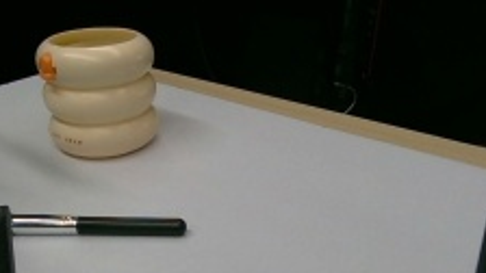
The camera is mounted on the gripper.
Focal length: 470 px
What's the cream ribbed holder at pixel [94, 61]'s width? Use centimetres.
10
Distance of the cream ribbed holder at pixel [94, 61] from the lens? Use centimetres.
38
